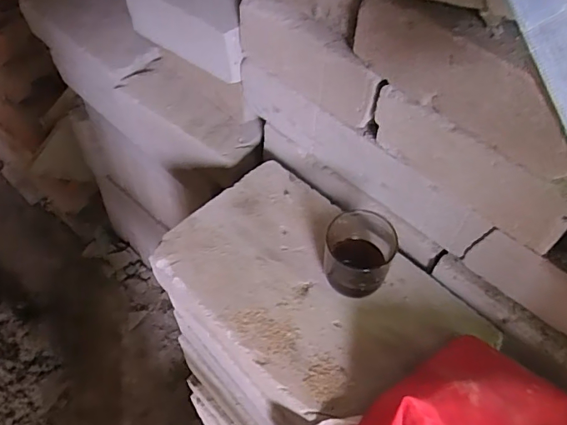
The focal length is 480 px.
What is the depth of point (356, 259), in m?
0.438
